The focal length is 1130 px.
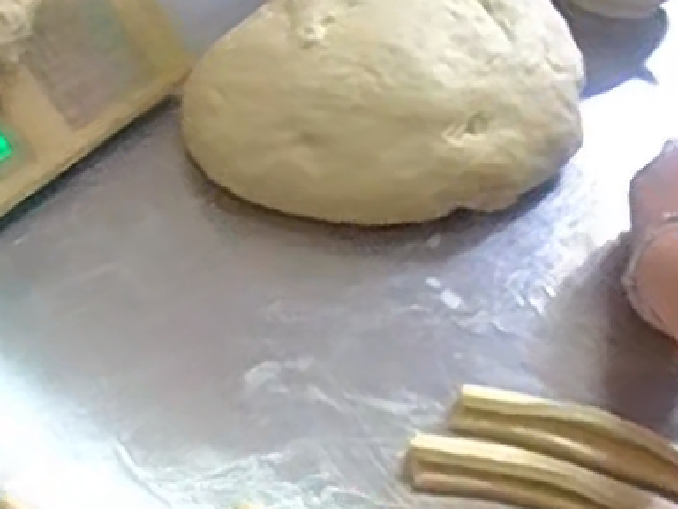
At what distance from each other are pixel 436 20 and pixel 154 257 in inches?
8.64

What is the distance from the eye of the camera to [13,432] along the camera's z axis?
1.808 ft

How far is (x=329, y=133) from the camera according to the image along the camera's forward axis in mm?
646

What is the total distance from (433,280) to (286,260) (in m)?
0.084

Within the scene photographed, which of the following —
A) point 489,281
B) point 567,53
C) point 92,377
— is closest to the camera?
point 92,377

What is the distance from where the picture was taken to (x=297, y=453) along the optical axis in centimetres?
55.3

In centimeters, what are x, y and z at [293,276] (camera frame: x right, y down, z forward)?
(-2.5, 1.2, 64.1)

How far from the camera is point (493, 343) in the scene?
0.618 metres

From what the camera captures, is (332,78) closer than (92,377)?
No

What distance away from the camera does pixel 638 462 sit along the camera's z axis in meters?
0.549

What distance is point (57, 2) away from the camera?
68.6 cm

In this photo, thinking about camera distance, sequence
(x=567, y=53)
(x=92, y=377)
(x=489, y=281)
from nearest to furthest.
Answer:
(x=92, y=377), (x=489, y=281), (x=567, y=53)

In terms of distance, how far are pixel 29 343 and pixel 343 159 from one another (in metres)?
0.197

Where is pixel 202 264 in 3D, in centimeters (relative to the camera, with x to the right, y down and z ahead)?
(-7.7, 0.5, 64.4)

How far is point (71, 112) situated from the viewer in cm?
68.4

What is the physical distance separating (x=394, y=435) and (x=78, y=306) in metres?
0.183

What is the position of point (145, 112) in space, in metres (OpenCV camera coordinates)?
(-0.122, -0.090, 0.724)

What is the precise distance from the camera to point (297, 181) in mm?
656

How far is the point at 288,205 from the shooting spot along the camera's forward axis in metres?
0.664

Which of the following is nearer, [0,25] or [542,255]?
[0,25]

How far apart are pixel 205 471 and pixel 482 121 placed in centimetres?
26.0

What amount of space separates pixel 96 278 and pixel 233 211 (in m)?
0.093

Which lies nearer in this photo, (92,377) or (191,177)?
(92,377)
